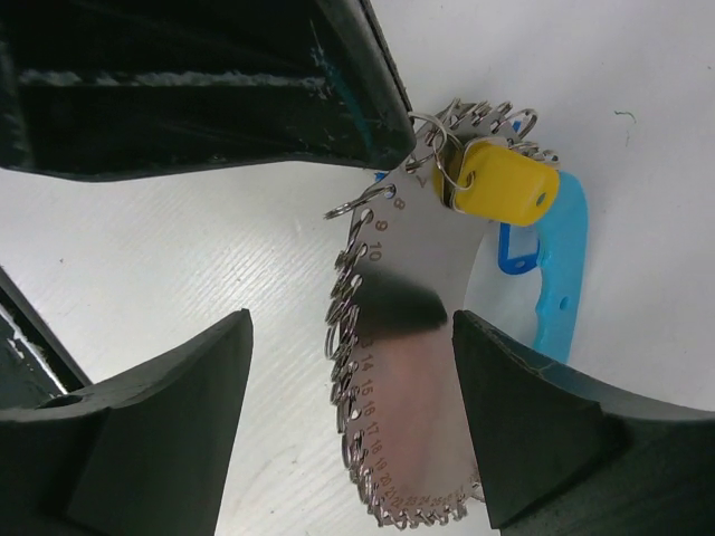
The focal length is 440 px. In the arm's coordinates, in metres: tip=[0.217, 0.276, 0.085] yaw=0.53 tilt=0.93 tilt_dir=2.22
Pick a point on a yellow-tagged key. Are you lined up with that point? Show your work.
Yellow-tagged key: at (512, 190)
Spot straight below the gripper: (352, 318)
Gap right in the picture ≈ 0.052 m
Gap up in the picture ≈ 0.041 m
Picture right, in the arm's axes = (cos(yaw), sin(yaw)) = (cos(0.53), sin(0.53)) = (0.863, 0.506)
Picture up, in the arm's axes = (-sin(yaw), cos(yaw)) = (-0.506, 0.863)
Move = gap right * picture right + gap up * picture up = 0.052 * (0.863, 0.506) + 0.041 * (-0.506, 0.863) = (0.024, 0.062) m
Target = tip + move = (0.217, 0.276) + (0.024, 0.062) = (0.241, 0.338) m
Distance to move = sqrt(0.024^2 + 0.062^2) = 0.066 m
Lined up (within 0.02 m)? 0.066 >= 0.02, so no
